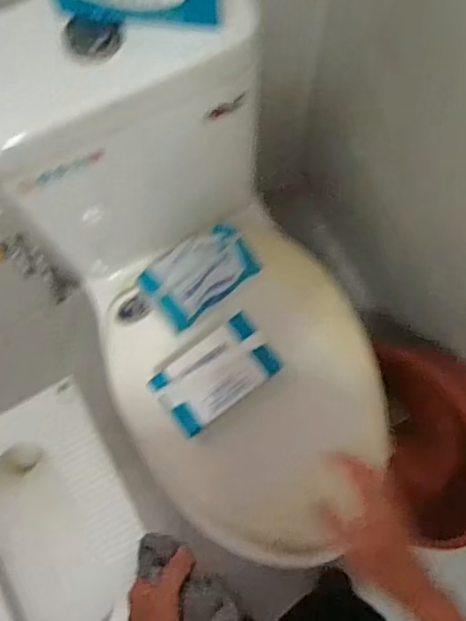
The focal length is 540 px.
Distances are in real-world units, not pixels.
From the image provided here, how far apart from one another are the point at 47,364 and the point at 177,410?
27.95 inches

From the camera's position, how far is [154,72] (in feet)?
1.717

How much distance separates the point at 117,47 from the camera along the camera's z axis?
1.699 ft

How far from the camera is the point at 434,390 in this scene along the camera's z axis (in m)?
0.945

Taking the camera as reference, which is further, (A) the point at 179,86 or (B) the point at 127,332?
(B) the point at 127,332

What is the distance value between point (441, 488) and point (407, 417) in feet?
0.448

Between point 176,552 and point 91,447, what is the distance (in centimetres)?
70.7

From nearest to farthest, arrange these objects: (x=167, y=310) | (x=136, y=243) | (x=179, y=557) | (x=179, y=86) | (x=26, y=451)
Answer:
(x=179, y=557)
(x=179, y=86)
(x=167, y=310)
(x=136, y=243)
(x=26, y=451)

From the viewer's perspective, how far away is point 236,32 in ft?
1.685

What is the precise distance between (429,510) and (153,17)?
847mm

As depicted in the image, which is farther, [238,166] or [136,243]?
[136,243]

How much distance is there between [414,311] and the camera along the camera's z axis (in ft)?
3.123

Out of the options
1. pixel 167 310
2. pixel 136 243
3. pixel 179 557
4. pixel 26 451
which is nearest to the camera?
pixel 179 557

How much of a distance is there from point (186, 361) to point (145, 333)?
10.1 centimetres

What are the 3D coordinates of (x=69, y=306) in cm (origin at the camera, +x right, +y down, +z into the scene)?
(-38.2, -0.7, 125.1)

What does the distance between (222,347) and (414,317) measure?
1.448 feet

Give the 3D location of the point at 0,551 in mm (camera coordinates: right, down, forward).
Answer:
(-498, 518, 1121)

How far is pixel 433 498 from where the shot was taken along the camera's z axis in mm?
917

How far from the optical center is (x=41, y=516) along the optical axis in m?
1.135

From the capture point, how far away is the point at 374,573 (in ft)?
1.523

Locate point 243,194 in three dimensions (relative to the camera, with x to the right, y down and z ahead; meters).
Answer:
(0.016, -0.175, 0.824)

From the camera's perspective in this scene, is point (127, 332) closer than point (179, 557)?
No

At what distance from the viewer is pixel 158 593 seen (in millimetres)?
463
